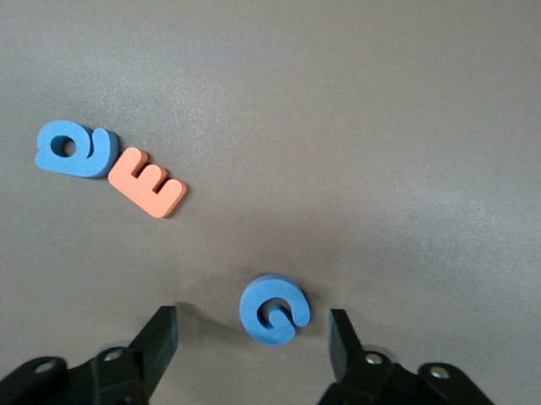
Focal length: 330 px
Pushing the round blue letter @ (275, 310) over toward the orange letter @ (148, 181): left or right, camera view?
left
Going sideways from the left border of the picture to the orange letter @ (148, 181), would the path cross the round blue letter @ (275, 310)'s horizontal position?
no
